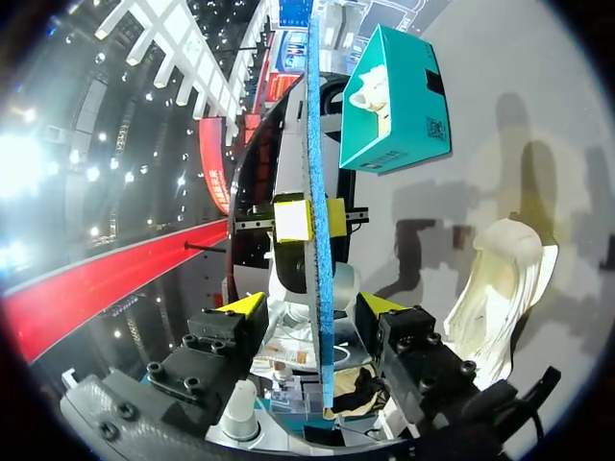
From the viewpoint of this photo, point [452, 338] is 7 inches away.
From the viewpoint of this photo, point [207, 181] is 220 inches away.
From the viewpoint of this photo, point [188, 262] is 220 inches away.
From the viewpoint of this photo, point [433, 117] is 12 inches away.
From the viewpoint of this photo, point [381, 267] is 23 inches away.
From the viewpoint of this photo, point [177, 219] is 205 inches away.
